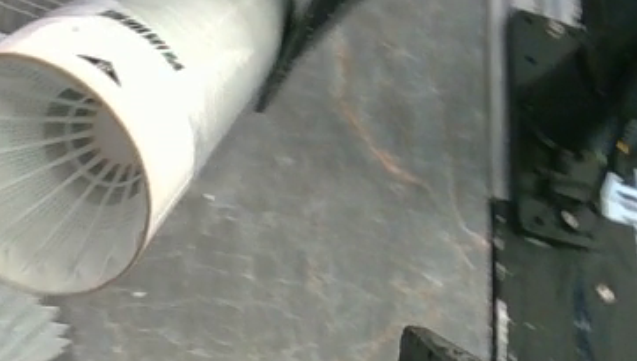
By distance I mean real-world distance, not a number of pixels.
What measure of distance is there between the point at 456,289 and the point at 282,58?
0.859ft

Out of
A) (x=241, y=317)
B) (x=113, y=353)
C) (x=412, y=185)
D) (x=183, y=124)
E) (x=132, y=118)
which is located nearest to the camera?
(x=132, y=118)

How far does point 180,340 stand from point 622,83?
31.2 centimetres

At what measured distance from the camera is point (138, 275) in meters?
0.427

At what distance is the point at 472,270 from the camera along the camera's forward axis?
1.710 ft

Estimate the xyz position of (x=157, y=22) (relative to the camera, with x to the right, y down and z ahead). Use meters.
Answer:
(-0.044, -0.043, 0.208)

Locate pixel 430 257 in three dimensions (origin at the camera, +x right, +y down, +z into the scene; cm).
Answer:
(7.0, 5.1, 51.3)

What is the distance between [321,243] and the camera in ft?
1.593

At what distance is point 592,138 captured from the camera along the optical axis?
56.9 cm

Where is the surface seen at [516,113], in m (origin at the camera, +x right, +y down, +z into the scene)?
(0.141, -0.047, 0.596)

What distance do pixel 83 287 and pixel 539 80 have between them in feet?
1.523

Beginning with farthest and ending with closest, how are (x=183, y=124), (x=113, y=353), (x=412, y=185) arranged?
(x=412, y=185) → (x=113, y=353) → (x=183, y=124)

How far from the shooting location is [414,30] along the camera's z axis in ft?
1.993

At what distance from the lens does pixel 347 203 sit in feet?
1.665

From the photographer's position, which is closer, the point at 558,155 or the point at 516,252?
the point at 516,252

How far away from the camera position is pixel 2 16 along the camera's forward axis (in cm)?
47.1

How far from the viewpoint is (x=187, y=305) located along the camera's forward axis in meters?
0.431

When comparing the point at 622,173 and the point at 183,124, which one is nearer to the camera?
the point at 183,124

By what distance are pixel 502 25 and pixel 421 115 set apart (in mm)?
129

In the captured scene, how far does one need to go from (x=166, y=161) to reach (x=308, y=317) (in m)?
0.293

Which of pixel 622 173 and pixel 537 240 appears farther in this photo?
pixel 622 173

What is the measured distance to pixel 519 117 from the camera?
1.948ft

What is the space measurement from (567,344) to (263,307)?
208 millimetres
